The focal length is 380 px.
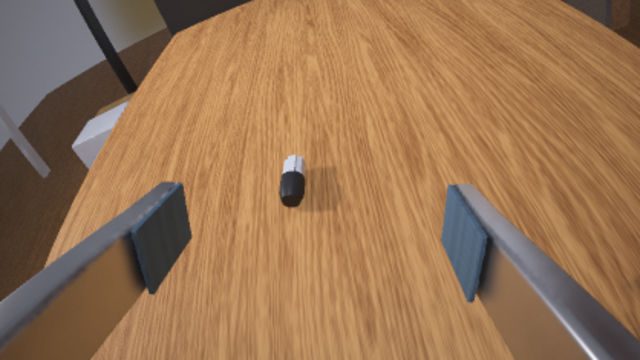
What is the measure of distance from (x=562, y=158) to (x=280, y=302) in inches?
6.29

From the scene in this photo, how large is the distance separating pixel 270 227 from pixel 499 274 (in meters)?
0.146

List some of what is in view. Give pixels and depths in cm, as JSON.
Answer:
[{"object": "plug", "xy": [293, 181], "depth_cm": 20.8}]

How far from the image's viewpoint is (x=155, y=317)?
0.187 metres

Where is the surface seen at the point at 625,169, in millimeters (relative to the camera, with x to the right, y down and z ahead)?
(154, -1, 147)

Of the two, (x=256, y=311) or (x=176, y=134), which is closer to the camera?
(x=256, y=311)

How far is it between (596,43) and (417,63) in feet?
0.485

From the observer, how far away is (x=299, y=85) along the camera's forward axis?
1.030 feet

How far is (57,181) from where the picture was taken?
2212 millimetres

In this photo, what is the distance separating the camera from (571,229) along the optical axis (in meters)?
0.141

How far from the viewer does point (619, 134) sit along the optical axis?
0.530ft

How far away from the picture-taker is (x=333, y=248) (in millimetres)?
184

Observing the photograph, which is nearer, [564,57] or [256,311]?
[256,311]

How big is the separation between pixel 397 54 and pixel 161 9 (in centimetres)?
51.5

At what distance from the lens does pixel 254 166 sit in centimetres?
25.3

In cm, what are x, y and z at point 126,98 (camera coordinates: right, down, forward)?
(-105.6, -41.6, 182.4)

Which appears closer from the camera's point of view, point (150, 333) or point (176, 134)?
point (150, 333)

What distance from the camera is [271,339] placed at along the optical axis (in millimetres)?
159
